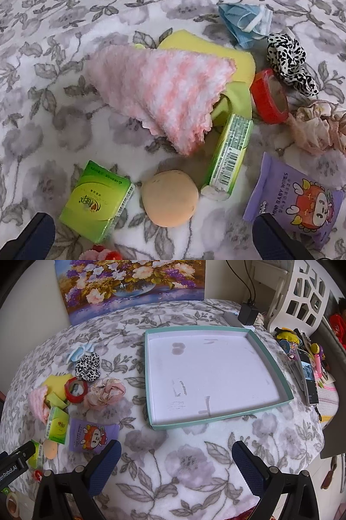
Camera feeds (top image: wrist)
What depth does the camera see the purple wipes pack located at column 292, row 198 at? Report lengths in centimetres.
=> Around 17.8 cm.
